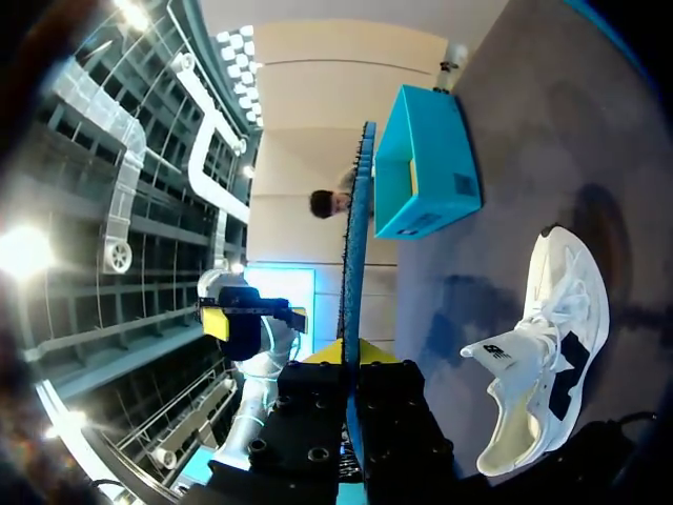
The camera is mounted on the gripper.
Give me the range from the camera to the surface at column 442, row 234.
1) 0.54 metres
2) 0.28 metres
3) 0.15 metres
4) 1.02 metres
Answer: 1
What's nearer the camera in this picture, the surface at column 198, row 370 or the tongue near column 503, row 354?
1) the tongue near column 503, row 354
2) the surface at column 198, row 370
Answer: 1
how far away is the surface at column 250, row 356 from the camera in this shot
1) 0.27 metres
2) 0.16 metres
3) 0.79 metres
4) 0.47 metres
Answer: 1
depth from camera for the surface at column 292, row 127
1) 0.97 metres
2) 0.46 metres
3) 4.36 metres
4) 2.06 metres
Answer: 4
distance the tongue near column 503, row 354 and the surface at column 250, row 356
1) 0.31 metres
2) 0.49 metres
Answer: 1
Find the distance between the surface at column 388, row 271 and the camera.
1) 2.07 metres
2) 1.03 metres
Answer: 1
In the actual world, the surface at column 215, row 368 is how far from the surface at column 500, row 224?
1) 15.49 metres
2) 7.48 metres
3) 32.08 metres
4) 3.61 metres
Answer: 2
